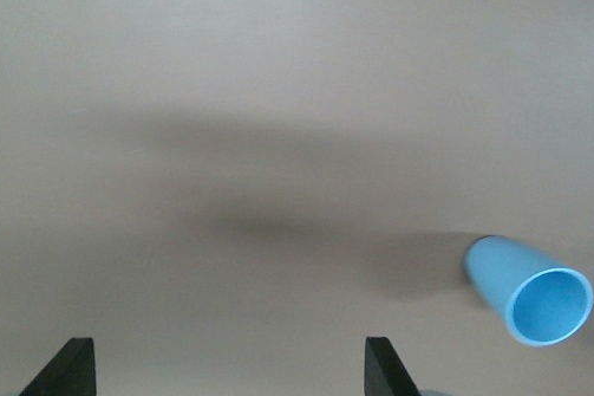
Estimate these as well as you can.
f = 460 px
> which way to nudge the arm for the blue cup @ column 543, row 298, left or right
The blue cup @ column 543, row 298? right.
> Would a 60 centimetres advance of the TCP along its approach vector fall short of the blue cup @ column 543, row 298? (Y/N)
N
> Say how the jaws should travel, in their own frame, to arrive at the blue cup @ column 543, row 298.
Move 27.2 centimetres to the right, 7.5 centimetres down and 25.0 centimetres forward.
